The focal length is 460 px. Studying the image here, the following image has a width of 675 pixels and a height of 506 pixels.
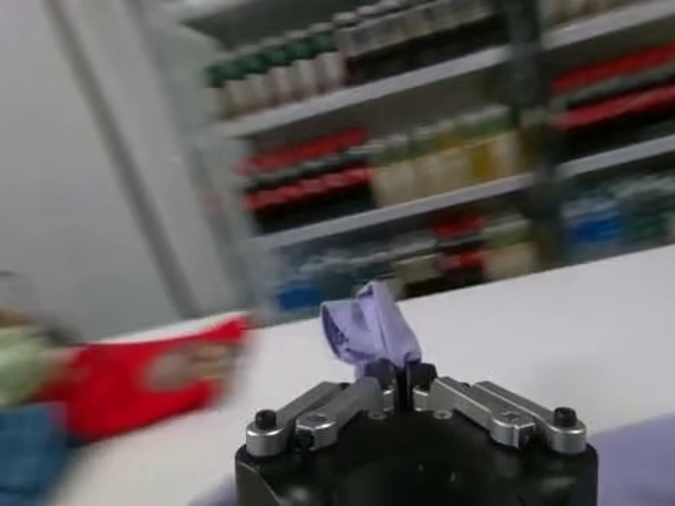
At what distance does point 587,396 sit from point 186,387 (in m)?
0.428

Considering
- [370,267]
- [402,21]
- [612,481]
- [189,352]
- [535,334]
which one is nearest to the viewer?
[612,481]

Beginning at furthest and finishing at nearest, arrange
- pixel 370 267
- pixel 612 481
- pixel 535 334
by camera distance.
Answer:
pixel 370 267 > pixel 535 334 > pixel 612 481

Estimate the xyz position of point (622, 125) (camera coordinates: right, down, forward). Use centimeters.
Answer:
(82.2, -36.7, 124.7)

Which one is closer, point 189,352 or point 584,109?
point 189,352

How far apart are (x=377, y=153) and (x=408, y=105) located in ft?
1.069

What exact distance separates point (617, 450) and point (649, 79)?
1275mm

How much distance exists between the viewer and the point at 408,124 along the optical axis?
148.3cm

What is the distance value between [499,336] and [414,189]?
91.9cm

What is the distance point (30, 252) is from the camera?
2325mm

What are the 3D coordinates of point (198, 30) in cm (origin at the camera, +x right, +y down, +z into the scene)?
(-42.2, -67.8, 142.7)

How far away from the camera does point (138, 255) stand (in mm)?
2264

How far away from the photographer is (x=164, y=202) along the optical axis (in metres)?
2.189

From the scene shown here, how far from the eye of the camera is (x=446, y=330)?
20.98 inches

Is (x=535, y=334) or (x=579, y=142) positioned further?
(x=579, y=142)

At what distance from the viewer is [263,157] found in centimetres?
145.9

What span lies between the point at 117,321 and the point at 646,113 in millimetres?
2449

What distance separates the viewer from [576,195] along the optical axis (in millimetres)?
1410

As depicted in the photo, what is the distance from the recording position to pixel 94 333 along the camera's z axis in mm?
2455

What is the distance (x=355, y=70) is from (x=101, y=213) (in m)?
1.511

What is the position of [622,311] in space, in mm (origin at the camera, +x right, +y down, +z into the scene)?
(307, 63, 464)

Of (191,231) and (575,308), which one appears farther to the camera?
(191,231)

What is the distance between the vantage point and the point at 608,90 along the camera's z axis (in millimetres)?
1219
